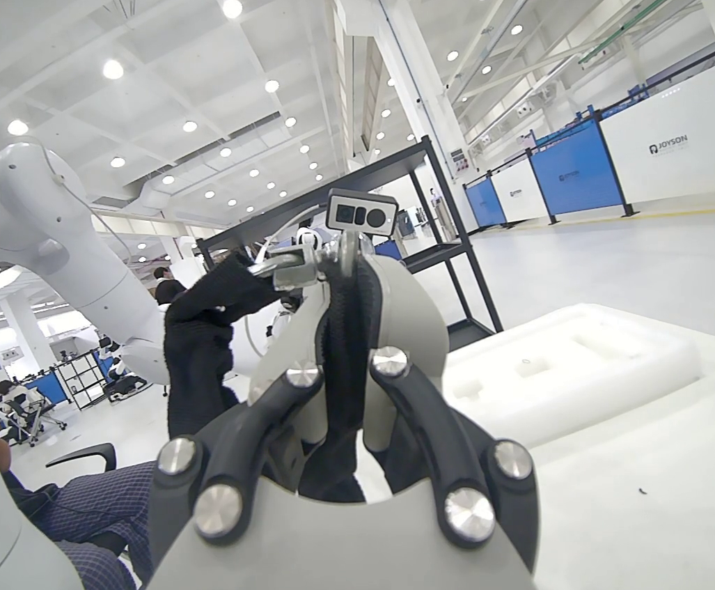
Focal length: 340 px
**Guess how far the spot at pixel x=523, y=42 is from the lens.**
around 596 cm

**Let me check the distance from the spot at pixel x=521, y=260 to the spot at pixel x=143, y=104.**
around 623 cm

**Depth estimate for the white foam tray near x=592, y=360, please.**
around 41 cm

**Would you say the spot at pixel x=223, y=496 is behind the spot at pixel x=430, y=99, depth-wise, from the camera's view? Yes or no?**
no

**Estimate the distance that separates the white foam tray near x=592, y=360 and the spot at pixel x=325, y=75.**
around 767 cm

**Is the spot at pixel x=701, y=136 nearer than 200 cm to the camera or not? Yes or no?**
no

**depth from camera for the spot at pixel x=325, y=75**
around 653 cm

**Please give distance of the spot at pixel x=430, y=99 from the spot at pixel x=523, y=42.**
around 290 cm

